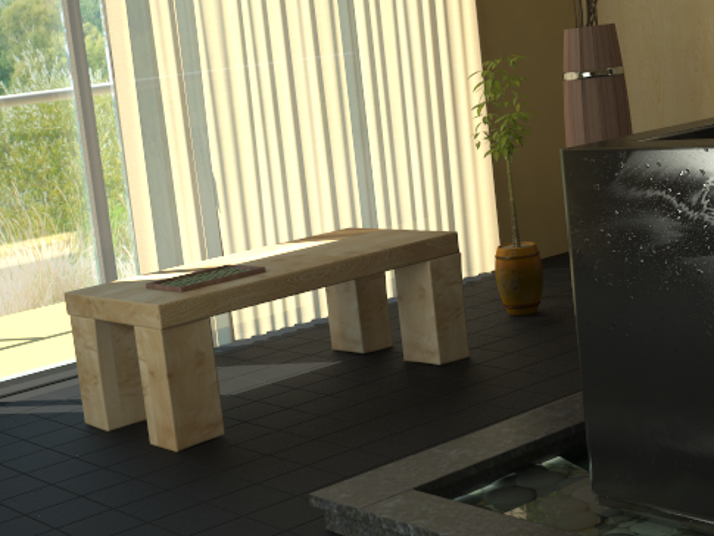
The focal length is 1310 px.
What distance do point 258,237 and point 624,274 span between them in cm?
237

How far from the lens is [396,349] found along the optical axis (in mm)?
4369

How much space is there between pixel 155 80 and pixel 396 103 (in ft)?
3.64

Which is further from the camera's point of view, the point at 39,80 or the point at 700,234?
the point at 39,80

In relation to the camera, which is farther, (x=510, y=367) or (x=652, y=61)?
(x=652, y=61)

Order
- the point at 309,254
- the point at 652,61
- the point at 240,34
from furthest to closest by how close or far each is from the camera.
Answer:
the point at 652,61
the point at 240,34
the point at 309,254

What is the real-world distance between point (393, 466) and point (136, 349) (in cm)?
115

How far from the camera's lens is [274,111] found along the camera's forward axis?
4757mm

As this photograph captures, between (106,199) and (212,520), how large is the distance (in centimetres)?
189

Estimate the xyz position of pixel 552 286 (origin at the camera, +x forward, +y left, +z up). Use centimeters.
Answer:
(515, -75, -7)

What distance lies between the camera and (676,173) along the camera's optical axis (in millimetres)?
2413

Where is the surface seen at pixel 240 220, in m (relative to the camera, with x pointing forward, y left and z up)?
(4.68, 0.42, 0.17)

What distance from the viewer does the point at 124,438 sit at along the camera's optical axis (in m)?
3.64

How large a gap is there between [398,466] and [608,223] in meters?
0.74

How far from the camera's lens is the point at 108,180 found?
4569 millimetres

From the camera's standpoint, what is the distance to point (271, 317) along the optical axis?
4.79m

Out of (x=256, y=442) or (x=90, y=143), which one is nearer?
(x=256, y=442)

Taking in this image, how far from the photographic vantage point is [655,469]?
2580mm

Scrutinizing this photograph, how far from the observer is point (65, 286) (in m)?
4.45

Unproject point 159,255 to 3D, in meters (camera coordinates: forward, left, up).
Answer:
(4.46, 0.68, 0.04)

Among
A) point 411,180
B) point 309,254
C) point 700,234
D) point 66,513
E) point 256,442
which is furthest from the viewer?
point 411,180

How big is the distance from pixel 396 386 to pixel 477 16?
213 cm

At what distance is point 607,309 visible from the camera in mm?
2593
